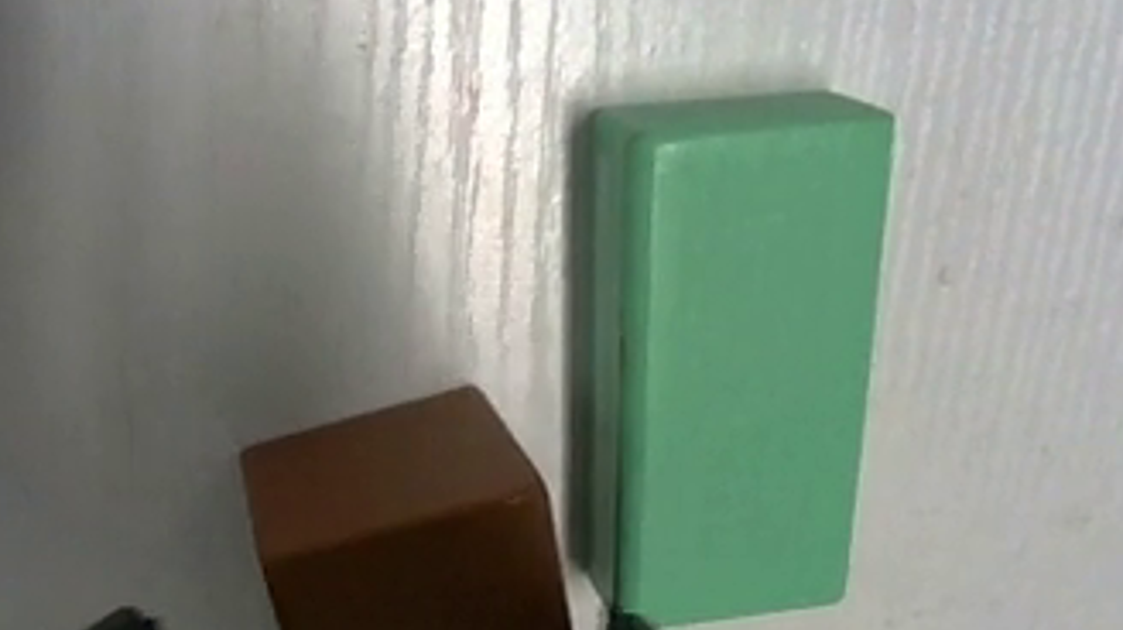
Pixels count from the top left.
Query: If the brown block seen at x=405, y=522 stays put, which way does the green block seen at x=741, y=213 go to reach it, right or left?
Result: left
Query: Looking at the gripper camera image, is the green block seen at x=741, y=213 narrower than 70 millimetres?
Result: yes
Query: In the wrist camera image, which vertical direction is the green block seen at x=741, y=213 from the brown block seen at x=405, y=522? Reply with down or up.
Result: up
